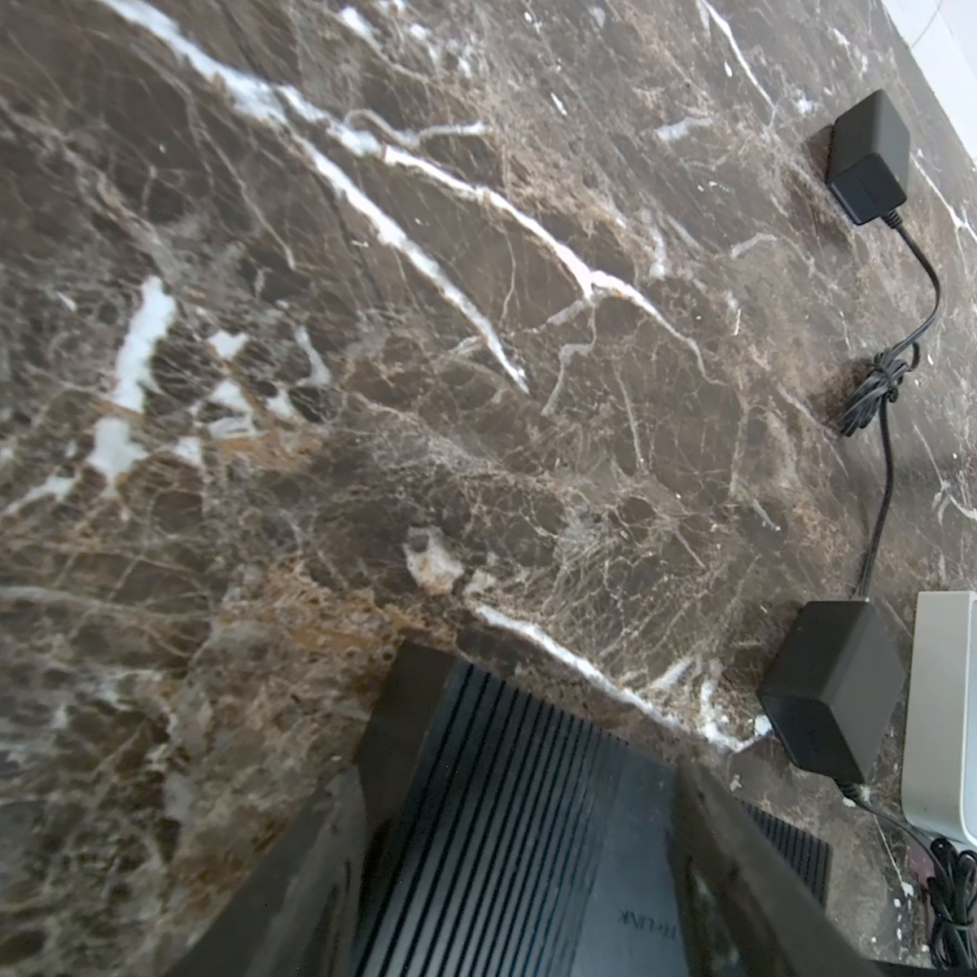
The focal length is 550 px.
Input: After mirroring the image left-to-right, on which side of the gripper, left or right, would the black power adapter at (834, 685) sit?
Output: left
Input: Answer true or false: in the wrist camera view, the gripper is to the left of the black power adapter at (834, 685).
Output: true
